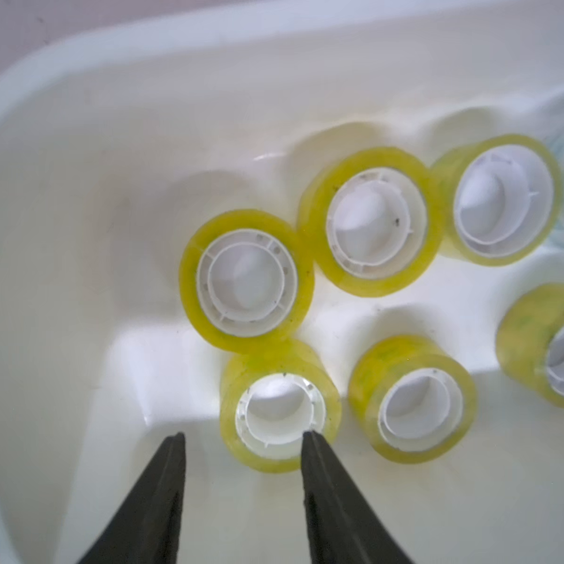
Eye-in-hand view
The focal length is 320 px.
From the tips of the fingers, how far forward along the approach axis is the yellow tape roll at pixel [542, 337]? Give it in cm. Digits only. 3.9
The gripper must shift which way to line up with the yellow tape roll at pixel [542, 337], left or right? right
